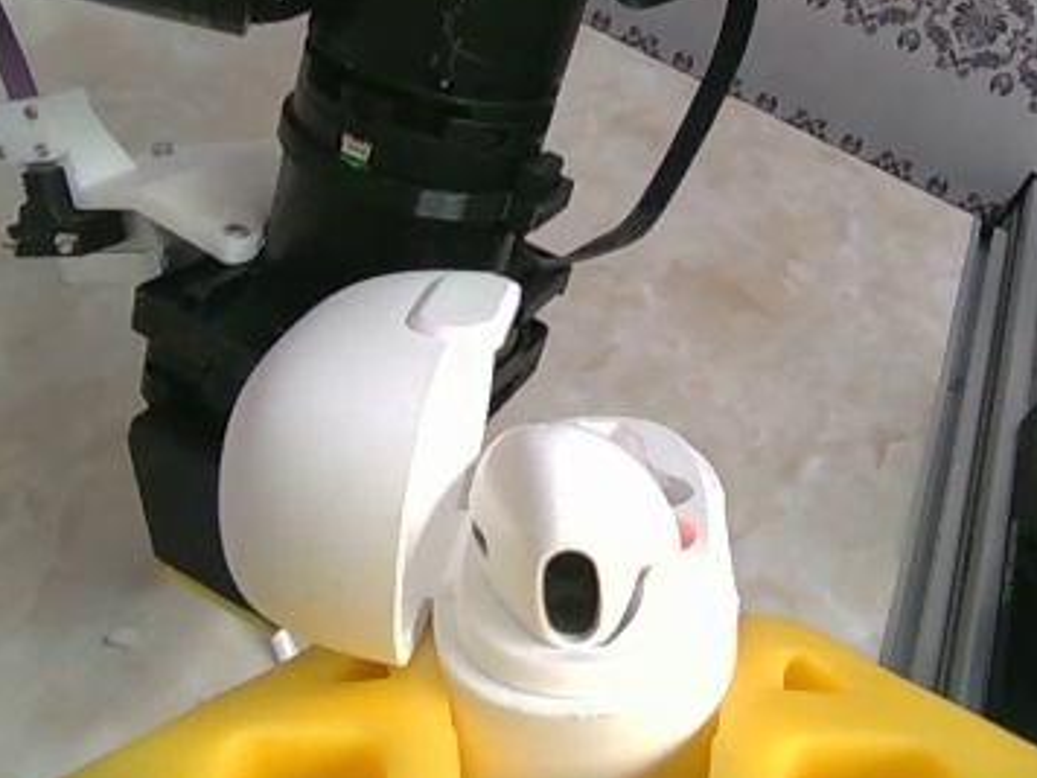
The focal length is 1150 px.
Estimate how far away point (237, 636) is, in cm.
33.9
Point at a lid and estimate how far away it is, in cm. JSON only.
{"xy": [359, 418], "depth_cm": 7.1}
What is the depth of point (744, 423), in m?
0.466
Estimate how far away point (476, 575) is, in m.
0.076
